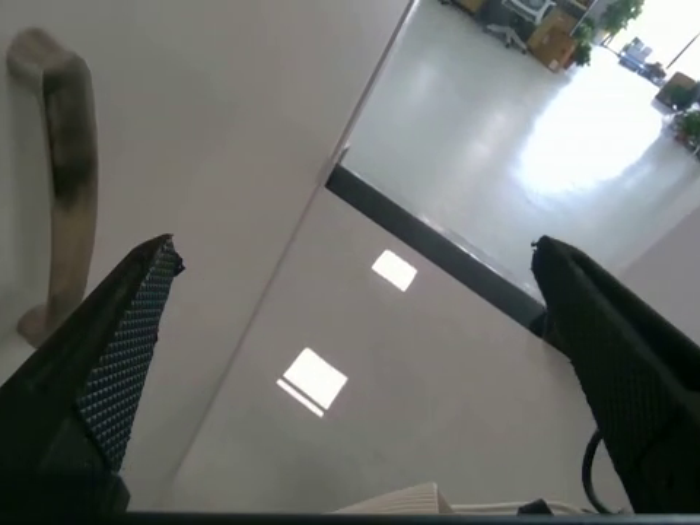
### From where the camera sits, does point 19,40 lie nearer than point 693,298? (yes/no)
Yes.

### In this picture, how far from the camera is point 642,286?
1.31 metres.

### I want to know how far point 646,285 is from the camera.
1.31 metres.

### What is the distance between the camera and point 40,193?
0.14 metres.

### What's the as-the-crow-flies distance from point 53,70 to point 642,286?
1.47 metres.

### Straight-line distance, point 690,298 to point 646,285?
0.10 metres.

